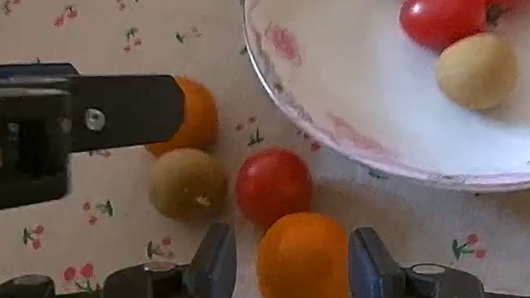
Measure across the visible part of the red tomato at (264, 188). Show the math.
Real span: about 2.7 cm
Opposite edges: (236, 200), (307, 171)
Span in the image = sqrt((307 - 236)^2 + (200 - 171)^2) = 77 px
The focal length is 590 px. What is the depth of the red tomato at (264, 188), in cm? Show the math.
Distance = focal length * real span / span in the image = 590 * 2.7 / 77 = 20.7 cm
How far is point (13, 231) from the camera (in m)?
0.235
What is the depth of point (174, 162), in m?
0.212
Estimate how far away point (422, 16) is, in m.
0.226
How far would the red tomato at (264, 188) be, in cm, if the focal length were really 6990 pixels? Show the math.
Distance = focal length * real span / span in the image = 6990 * 2.7 / 77 = 245.1 cm
